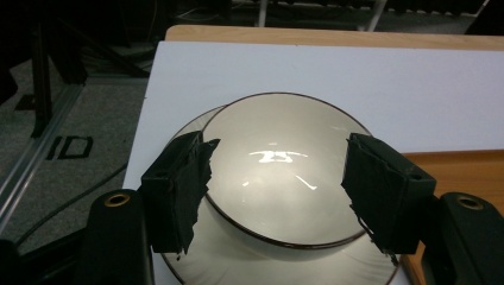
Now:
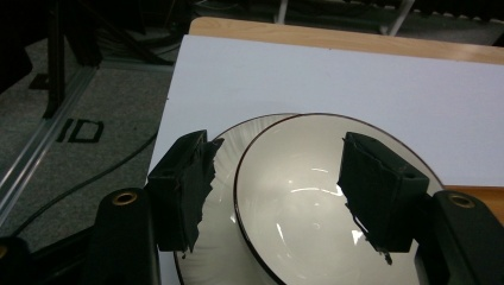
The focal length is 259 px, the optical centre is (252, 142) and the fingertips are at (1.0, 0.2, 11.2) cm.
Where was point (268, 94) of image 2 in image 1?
[239, 88]
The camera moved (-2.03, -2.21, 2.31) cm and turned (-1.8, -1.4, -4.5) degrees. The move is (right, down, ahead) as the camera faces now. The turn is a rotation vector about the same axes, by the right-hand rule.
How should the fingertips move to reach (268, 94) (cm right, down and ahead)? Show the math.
Match in image 1: (239, 88)
Lens distortion: small
Corrected for the turn = (239, 88) rotated by (1.8, 1.4, 4.5) degrees = (250, 79)
Parallax in x = 250 − 268 = -18 px
Pixels from centre = 250 − 252 = -2 px
Depth = (focal length × move right − pixels from centre × move ahead) / parallax = (259 × (-2.03) − (-2) × 2.31) / (-18) = (-525.77 − (-4.62)) / (-18) = -521.15 / (-18) = 29.0 cm
Right of the camera = (x − centre x) × depth / focal length = (268 − 252) × 29.0 / 259 = 1.8 cm
Down from the camera = (y − centre y) × depth / focal length = (94 − 142) × 29.0 / 259 = -5.4 cm
Offset = (right, down, depth) − fingertips = (1.8, -5.4, 29.0) − (1.0, 0.2, 11.2) = (0.8, -5.6, 17.8) cm
Between the fingers? no
